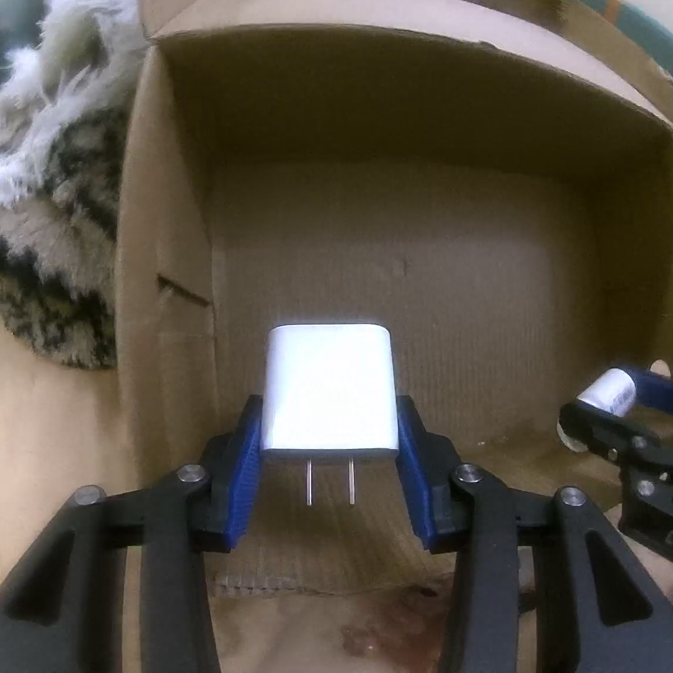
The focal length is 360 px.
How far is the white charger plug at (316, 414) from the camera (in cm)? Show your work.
True size ≈ 3.8 cm
Edge pixels: (263, 414), (396, 414)
Size in the image = 396 - 263 = 133 px
Distance = focal length * true size / size in the image = 360 * 3.8 / 133 = 10.3 cm
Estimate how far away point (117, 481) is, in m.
0.162
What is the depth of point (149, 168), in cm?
10.0
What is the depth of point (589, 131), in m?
0.147
